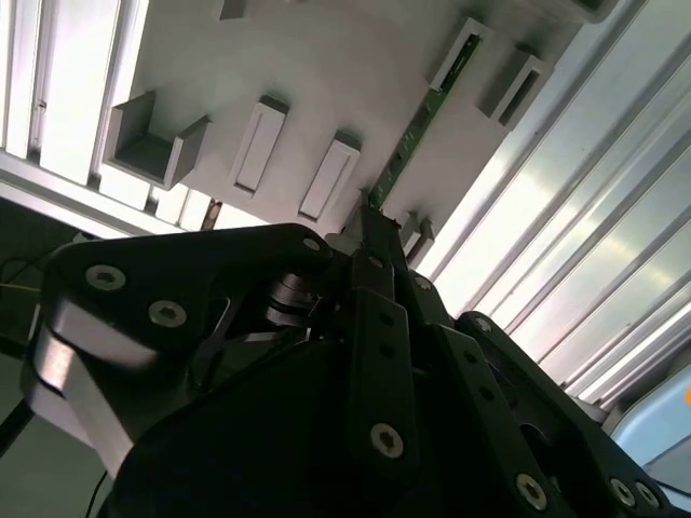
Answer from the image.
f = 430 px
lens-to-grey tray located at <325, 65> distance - 9.2 in
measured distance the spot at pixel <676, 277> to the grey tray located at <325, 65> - 11.1 in
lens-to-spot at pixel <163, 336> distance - 2.7 in
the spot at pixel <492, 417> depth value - 3.1 in
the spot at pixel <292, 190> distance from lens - 10.7 in
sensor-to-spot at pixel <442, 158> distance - 10.2 in
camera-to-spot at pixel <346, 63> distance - 9.2 in
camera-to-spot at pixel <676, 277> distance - 11.9 in
